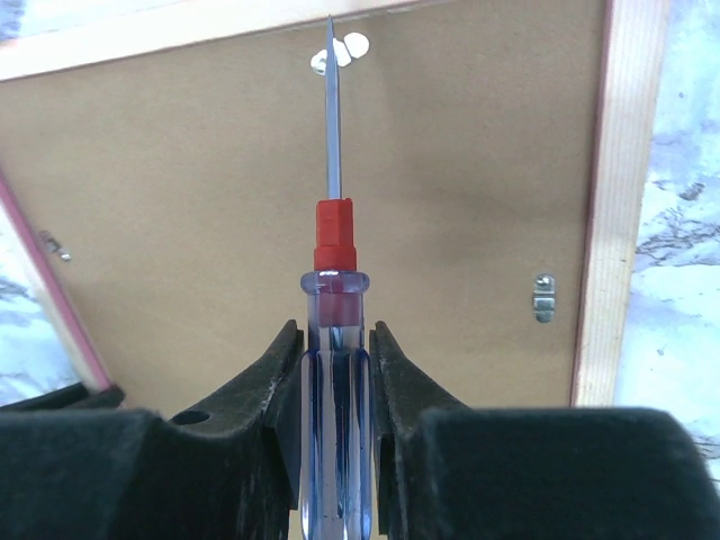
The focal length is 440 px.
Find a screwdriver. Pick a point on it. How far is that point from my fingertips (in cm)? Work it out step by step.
Where the fingertips would meet: at (346, 331), depth ≈ 14.9 cm
Screwdriver: at (335, 501), depth ≈ 11.5 cm
Ahead = object depth - fingertip depth = 11.5 - 14.9 = -3.4 cm
Right of the fingertips ≈ -0.1 cm
Down from the fingertips ≈ 4.1 cm
Distance = √(ahead² + right² + down²) = √((-3.4)² + (-0.1)² + 4.1²) = 5.3 cm
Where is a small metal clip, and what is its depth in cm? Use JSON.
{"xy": [51, 244], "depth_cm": 27.0}
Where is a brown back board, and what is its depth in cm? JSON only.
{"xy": [171, 165], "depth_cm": 21.7}
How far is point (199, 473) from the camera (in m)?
0.045
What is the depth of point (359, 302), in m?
0.136
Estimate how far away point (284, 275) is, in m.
0.229
